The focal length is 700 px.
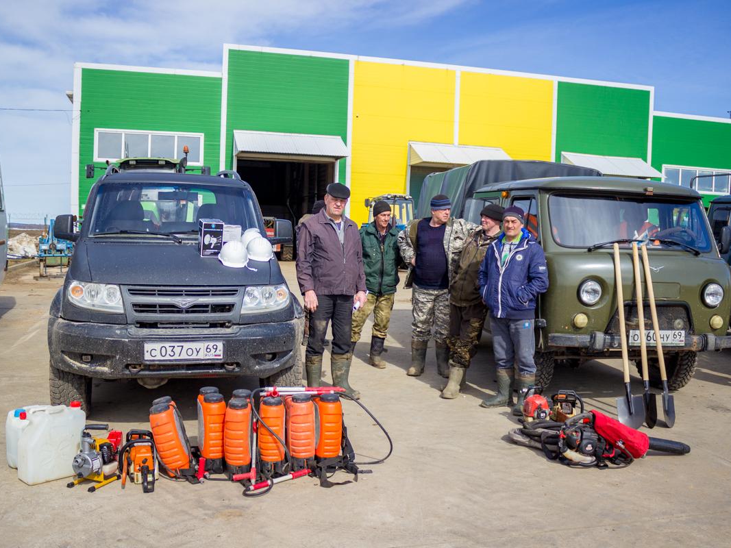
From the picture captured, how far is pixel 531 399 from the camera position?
17.8ft

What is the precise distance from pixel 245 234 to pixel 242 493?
239 centimetres

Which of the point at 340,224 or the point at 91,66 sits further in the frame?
the point at 91,66

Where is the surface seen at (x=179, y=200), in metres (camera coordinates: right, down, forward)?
(-1.67, -0.66, 6.29)

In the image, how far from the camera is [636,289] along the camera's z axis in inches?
232

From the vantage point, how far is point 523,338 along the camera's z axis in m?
5.94

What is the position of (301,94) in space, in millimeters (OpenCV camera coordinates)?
(-2169, -6055, 23616)

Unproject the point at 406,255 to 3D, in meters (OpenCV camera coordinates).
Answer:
(0.44, -0.20, 7.49)

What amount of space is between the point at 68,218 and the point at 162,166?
421 inches

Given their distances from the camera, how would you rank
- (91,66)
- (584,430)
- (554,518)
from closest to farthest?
(554,518)
(584,430)
(91,66)

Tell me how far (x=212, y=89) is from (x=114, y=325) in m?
19.2

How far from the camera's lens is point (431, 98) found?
2471cm

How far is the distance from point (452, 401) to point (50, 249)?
49.8ft

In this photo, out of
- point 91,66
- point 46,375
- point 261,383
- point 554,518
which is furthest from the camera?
point 91,66

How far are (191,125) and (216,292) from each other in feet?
61.6

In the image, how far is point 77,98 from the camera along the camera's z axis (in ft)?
71.1

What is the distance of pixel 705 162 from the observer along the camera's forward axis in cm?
2757

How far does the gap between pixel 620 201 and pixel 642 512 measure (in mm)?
3321

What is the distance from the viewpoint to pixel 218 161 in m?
23.0

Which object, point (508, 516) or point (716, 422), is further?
point (716, 422)

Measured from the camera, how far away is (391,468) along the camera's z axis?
15.1ft

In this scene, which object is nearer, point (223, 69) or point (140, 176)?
point (140, 176)

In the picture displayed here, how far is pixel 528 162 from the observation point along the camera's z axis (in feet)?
36.2
